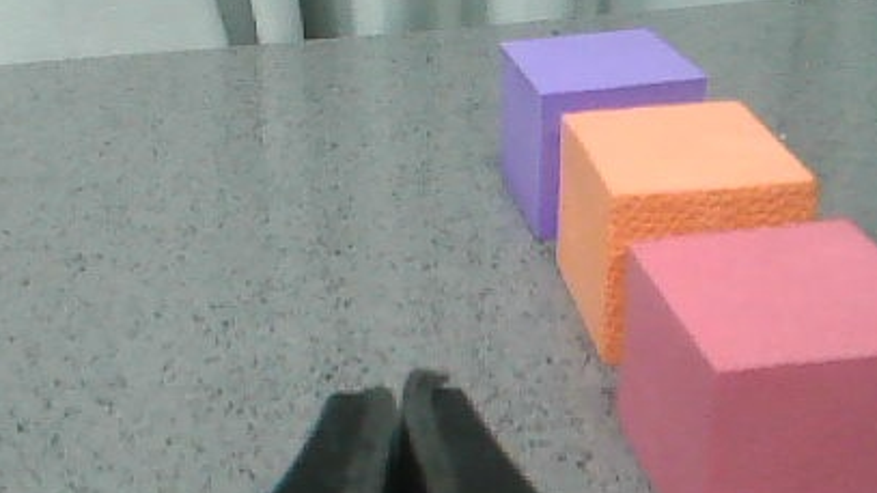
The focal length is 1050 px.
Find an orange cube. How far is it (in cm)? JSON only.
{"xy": [662, 171], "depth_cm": 30.5}
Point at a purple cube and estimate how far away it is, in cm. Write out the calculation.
Position in the image: (623, 67)
Endpoints: (503, 163), (647, 30)
Size in the image = √((647 − 503)² + (163 − 30)²) = 196 px
Actual size ≈ 7.7 cm
Depth = focal length × actual size ÷ size in the image = 1050 × 7.7 ÷ 196 = 41.2 cm
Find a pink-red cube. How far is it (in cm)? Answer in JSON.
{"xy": [796, 379], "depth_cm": 22.3}
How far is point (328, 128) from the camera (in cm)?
50.4
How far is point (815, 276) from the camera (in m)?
0.250
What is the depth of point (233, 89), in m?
0.559
